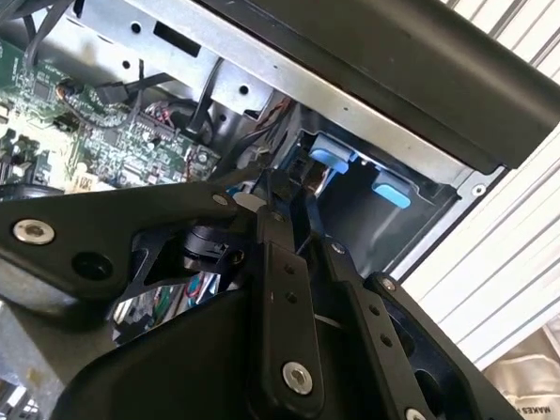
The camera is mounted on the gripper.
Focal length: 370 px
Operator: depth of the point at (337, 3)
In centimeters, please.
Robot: I'd say 11 cm.
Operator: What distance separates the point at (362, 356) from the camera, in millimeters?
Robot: 78 mm or so.
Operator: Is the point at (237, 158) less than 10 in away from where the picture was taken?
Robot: yes
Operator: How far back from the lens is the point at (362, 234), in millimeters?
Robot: 218 mm or so.
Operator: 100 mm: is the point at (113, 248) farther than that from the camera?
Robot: no
